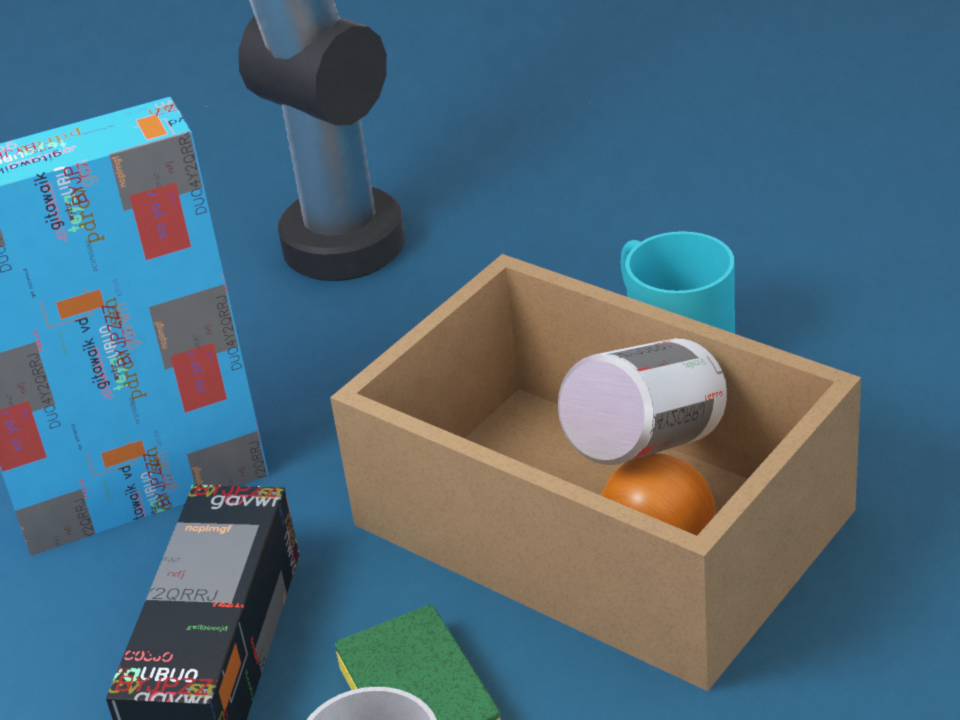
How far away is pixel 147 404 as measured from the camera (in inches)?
49.78

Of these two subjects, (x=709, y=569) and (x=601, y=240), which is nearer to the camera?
(x=709, y=569)

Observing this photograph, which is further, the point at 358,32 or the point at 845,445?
the point at 358,32

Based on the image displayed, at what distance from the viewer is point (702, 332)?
4.055ft

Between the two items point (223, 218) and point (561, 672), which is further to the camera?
point (223, 218)

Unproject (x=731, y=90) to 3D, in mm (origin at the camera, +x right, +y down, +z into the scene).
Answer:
(248, -266, 1741)

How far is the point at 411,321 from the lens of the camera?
4.872 feet

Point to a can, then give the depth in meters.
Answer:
(641, 400), 1.145 meters

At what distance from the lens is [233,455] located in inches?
51.95

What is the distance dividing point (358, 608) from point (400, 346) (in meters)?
0.187

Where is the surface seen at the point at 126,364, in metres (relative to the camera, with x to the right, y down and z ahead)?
(-0.248, 0.003, 1.239)

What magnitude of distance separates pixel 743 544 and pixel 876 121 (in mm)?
691

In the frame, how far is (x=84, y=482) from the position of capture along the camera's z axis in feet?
4.200

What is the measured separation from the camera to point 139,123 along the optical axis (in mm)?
1175

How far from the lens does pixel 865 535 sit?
123.1cm

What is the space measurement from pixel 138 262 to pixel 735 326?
1.645 ft

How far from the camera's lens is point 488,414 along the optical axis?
136.9 centimetres

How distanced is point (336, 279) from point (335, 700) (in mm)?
583
